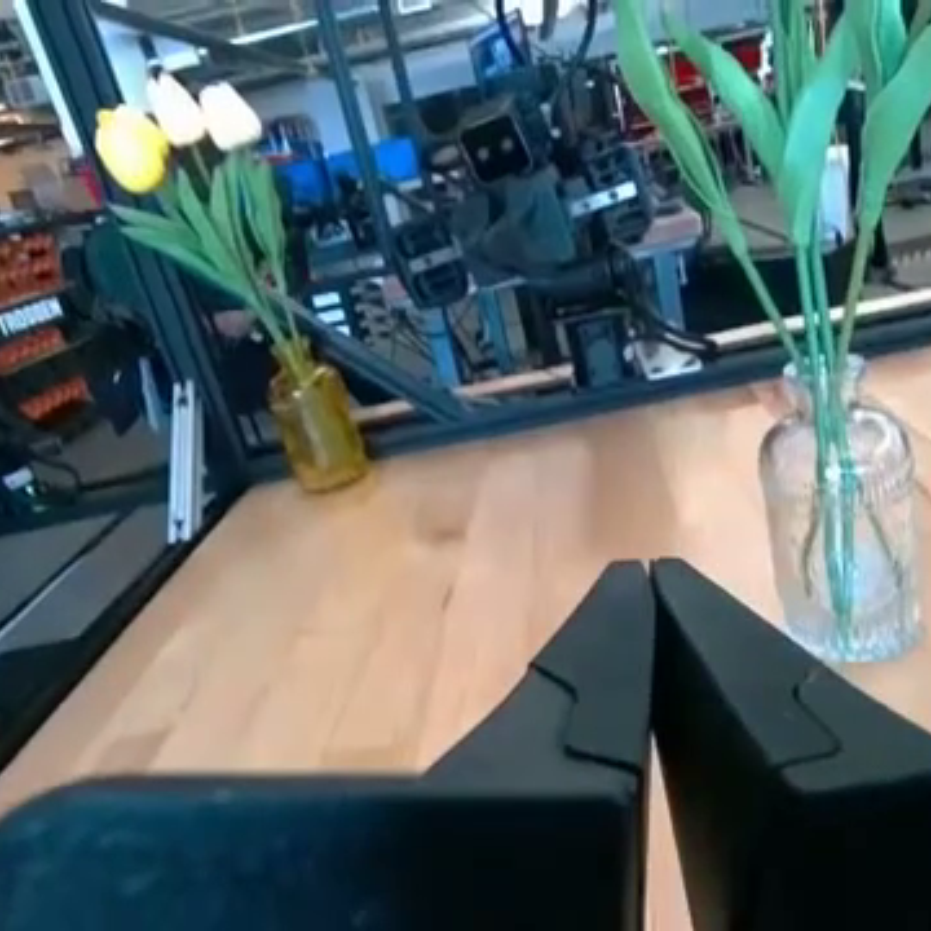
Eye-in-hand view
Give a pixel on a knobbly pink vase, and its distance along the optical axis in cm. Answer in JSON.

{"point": null, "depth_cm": null}

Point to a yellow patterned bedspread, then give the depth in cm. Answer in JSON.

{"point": null, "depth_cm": null}

